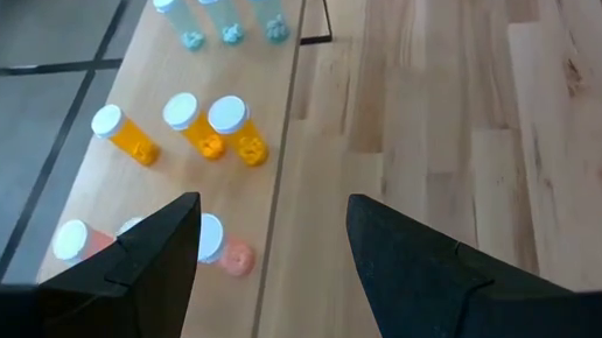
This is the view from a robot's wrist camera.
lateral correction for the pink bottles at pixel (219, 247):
left
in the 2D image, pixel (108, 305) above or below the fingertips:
below
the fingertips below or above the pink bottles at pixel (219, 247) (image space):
above
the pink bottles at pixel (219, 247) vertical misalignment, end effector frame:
71 millimetres down
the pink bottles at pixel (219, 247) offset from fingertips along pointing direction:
84 millimetres
